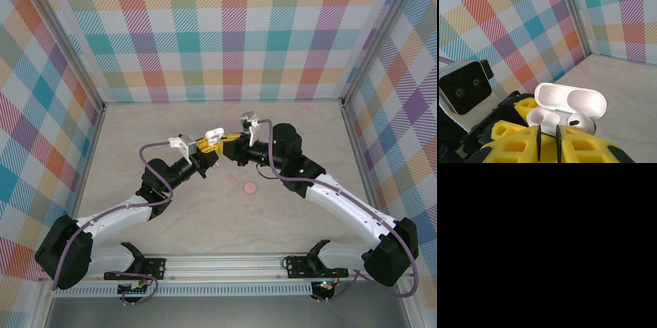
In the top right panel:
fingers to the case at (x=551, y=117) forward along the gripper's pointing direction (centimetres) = 1.8
